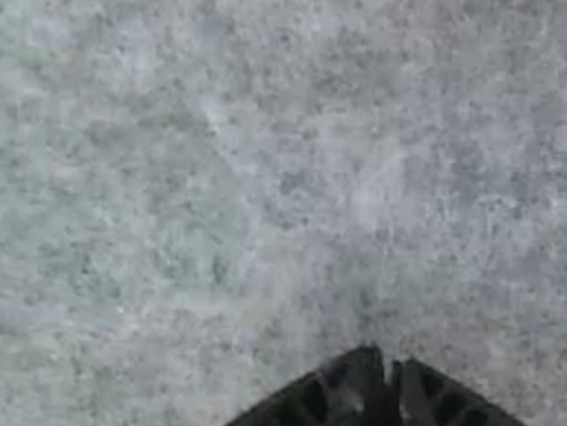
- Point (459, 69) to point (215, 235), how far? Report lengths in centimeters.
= 4.1
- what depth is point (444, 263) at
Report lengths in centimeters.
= 13.6
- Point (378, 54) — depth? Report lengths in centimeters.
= 13.8
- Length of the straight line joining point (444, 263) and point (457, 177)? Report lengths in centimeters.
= 1.2
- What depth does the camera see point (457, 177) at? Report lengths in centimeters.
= 13.7
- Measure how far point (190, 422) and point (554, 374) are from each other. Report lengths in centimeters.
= 5.0
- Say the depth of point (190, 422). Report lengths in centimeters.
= 13.4
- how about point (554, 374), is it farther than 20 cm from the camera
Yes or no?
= no
